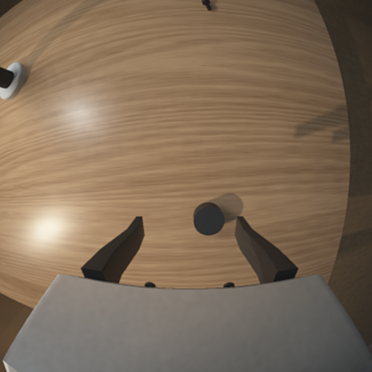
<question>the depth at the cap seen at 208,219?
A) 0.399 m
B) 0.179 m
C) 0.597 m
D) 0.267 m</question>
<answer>D</answer>
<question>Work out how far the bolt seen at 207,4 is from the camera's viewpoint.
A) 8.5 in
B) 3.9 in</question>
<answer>A</answer>
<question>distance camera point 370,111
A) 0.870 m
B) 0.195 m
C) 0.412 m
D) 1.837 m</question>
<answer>A</answer>
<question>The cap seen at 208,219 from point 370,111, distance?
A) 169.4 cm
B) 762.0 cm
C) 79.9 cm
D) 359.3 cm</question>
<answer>A</answer>
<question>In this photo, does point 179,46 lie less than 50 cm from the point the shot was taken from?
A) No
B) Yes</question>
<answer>B</answer>
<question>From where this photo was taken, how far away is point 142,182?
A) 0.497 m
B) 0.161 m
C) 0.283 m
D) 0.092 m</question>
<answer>C</answer>
